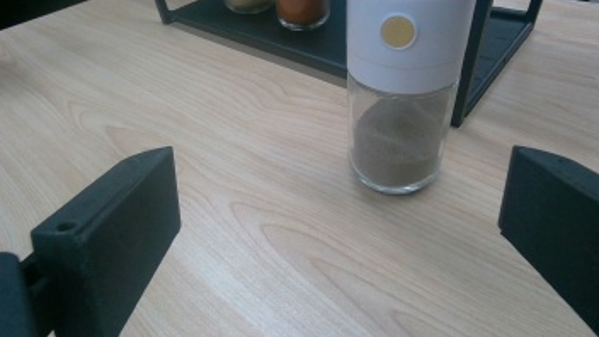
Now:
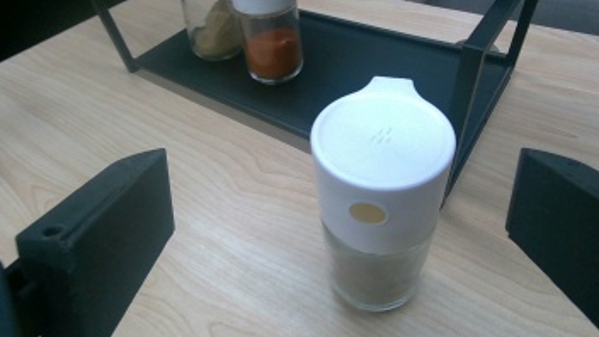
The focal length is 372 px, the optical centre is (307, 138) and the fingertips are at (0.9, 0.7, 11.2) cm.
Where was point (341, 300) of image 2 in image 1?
[358, 187]
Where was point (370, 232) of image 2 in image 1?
[397, 60]
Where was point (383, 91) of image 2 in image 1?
out of view
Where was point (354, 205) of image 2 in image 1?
[387, 21]
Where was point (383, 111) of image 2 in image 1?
out of view
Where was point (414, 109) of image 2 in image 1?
out of view
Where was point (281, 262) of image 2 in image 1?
[302, 161]
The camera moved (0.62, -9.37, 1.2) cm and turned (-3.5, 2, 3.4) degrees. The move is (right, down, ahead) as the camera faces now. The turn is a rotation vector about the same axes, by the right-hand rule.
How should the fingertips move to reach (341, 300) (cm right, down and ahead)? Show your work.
In image 1: (358, 187)
Lens distortion: small
With the camera's turn undone = (358, 187) rotated by (3.5, -2, -3.4) degrees = (347, 161)
Shift in y = 161 - 300 = -139 px
Pixels from centre = 161 - 138 = 23 px
Depth = (focal length · move down - pixels from centre · move ahead) / shift = (372 · (-9.37) - 23 · 1.2) / (-139) = (-3485.64 - 27.6) / (-139) = -3513.24 / (-139) = 25.3 cm
Right of the camera = (x - centre x) · depth / focal length = (341 - 307) · 25.3 / 372 = 2.3 cm
Down from the camera = (y - centre y) · depth / focal length = (300 - 138) · 25.3 / 372 = 11.0 cm
From the fingertips = (right, down, depth) - fingertips = (2.3, 11.0, 25.3) - (0.9, 0.7, 11.2) = (1.4, 10.3, 14.1) cm
Between the fingers? no
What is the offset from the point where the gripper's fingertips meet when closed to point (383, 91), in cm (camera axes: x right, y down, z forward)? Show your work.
In image 1: out of view, so can't triangulate
Estimated depth ≈ 20.0 cm
Right of the camera = (x - centre x) · depth / focal length = (383 - 307) · 20.0 / 372 = 4.1 cm
Down from the camera = (y - centre y) · depth / focal length = (91 - 138) · 20.0 / 372 = -2.5 cm
From the fingertips = (right, down, depth) - fingertips = (4.1, -2.5, 20.0) - (0.9, 0.7, 11.2) = (3.2, -3.2, 8.8) cm
Between the fingers? no
